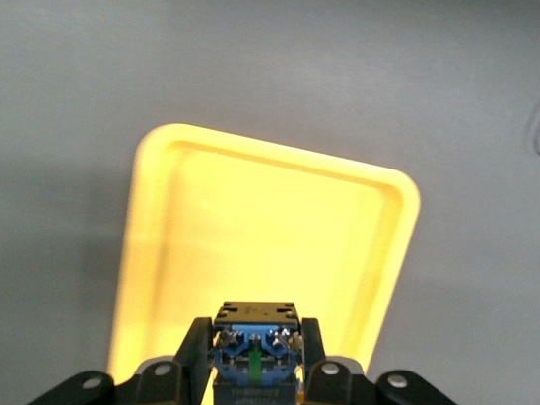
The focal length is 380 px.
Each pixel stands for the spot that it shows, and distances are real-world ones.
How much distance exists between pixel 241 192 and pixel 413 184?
0.175m

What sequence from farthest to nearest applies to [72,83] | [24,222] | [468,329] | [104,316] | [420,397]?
[468,329]
[104,316]
[24,222]
[72,83]
[420,397]

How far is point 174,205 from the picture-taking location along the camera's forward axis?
376 mm

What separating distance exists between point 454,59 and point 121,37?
30.9cm

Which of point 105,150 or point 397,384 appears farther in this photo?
point 105,150

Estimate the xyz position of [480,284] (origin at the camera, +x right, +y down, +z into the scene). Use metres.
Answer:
(0.236, 0.092, 0.422)

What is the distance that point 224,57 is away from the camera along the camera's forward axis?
13.75 inches

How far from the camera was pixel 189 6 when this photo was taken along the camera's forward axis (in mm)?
337

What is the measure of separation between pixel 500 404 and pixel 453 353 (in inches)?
4.12

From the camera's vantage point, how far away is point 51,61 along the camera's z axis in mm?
341

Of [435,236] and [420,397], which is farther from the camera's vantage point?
[435,236]

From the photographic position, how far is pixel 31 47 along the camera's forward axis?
1.106 ft

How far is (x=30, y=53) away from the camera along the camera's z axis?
1.110 feet

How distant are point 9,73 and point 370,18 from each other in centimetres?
32.8

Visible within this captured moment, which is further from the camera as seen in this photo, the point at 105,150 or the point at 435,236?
the point at 435,236

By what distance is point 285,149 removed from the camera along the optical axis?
1.131 feet

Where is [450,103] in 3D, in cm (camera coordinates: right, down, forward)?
(17.7, -9.6, 37.2)

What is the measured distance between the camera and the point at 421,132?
14.84 inches

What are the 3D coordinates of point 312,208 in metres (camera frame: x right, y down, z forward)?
(0.043, 0.006, 0.386)

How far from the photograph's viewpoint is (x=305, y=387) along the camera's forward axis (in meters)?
0.112

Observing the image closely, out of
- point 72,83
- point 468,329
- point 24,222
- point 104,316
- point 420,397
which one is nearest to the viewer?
point 420,397

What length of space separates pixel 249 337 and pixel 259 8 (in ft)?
0.977

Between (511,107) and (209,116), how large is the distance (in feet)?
0.980
